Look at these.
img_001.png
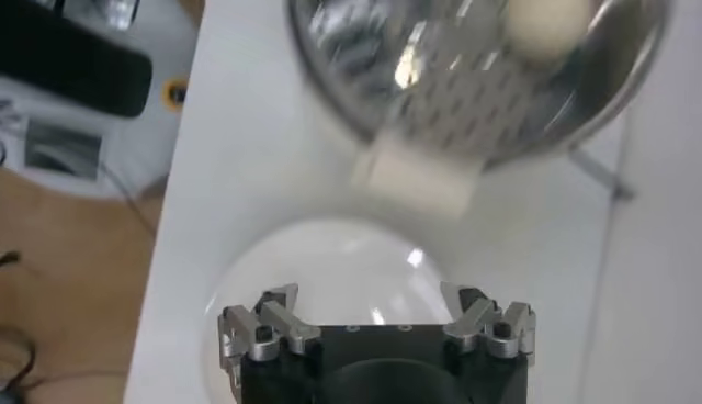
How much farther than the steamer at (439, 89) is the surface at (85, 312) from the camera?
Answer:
32.0 inches
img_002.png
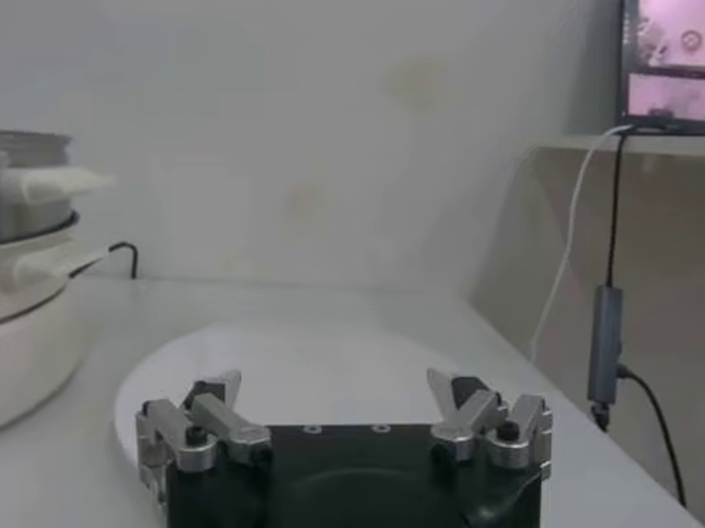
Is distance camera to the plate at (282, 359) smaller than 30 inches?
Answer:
yes
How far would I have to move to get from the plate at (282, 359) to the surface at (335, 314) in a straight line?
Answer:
6.9 inches
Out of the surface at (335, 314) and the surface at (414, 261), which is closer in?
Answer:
the surface at (335, 314)
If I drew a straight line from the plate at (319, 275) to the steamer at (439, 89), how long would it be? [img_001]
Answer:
10.0 inches
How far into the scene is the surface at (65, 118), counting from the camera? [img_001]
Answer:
35.2 inches
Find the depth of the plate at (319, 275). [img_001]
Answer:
17.5 inches
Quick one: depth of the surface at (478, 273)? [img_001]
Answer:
19.0 inches
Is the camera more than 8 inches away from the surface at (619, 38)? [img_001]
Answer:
yes
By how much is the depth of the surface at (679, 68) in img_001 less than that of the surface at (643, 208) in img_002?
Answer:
8.5 inches
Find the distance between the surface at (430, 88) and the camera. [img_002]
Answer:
27.2 inches
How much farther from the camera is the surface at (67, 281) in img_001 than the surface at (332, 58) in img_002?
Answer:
18.0 inches
